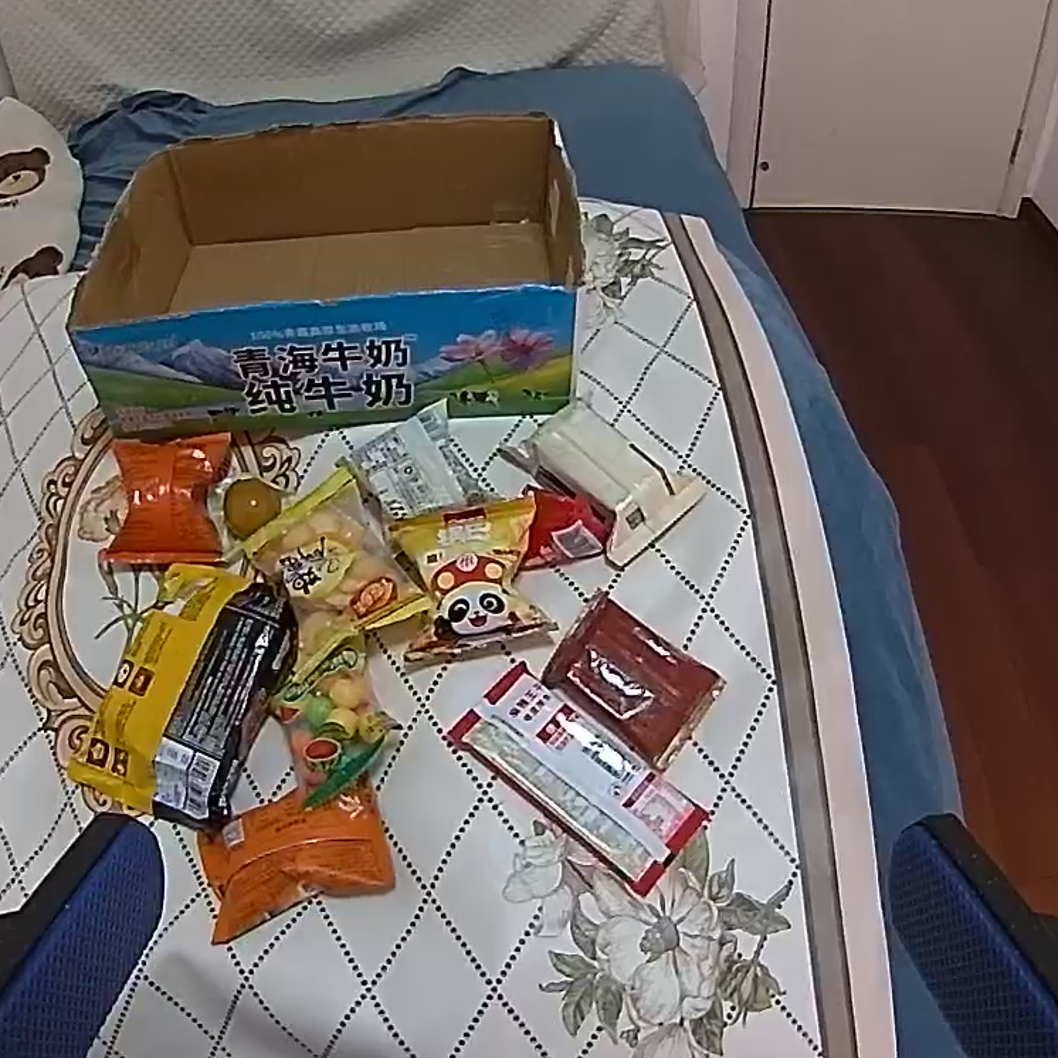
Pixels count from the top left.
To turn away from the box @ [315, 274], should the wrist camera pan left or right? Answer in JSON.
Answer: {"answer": "right"}
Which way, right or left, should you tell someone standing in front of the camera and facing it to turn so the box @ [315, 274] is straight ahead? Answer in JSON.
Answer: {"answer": "right"}
